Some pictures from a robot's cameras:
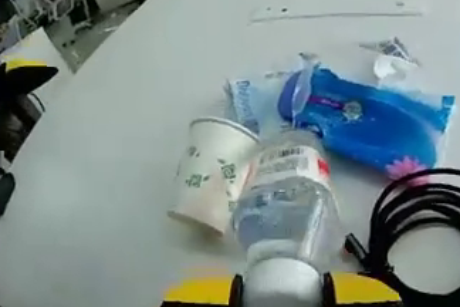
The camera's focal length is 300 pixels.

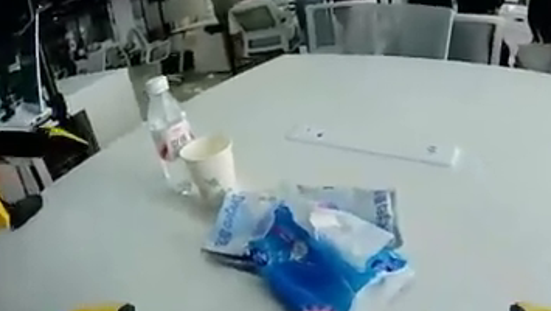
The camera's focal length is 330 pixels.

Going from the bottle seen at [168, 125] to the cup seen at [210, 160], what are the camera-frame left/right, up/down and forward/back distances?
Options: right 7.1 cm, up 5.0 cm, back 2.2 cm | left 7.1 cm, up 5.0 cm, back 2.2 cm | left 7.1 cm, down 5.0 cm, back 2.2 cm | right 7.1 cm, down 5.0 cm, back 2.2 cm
right 7.1 cm, down 5.0 cm, back 2.2 cm
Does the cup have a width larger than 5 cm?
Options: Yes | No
Yes
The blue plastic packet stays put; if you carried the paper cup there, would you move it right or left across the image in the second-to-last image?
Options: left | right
right
